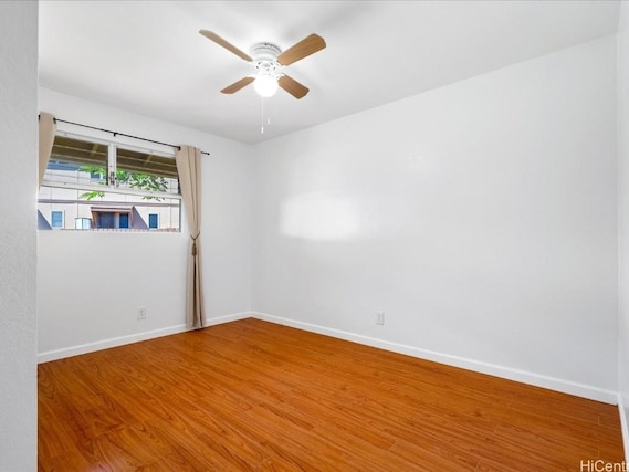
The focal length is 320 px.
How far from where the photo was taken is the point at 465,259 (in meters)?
2.82

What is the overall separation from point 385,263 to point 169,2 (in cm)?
277

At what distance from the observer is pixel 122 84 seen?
2.93 meters

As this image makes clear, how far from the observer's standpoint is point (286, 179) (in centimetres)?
435

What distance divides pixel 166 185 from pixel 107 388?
2.37m

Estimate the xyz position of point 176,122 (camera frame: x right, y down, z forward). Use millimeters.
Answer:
(-1700, -1403, 3898)

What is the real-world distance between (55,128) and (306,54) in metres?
2.60

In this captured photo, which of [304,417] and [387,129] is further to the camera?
[387,129]

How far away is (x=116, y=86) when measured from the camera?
2.97 m

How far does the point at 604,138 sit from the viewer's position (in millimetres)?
2196

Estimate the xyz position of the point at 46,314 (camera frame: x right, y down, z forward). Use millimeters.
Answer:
(-2528, 741, 3004)

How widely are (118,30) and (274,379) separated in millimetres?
2829

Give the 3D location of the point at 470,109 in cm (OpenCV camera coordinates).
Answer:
(139, -112, 279)

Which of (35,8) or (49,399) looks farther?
(49,399)

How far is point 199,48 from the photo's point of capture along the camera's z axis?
2.37 metres

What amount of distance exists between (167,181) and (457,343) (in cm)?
372

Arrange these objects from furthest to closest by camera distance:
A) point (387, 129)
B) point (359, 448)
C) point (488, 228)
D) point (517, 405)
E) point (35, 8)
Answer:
point (387, 129) → point (488, 228) → point (517, 405) → point (359, 448) → point (35, 8)

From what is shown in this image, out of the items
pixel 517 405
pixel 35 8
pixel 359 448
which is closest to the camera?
pixel 35 8

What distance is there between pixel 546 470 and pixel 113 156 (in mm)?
4420

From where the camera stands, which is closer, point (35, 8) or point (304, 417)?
point (35, 8)

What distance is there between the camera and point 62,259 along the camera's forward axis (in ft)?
10.2

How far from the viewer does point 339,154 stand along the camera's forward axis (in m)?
3.77

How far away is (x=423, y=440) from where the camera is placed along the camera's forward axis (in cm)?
181
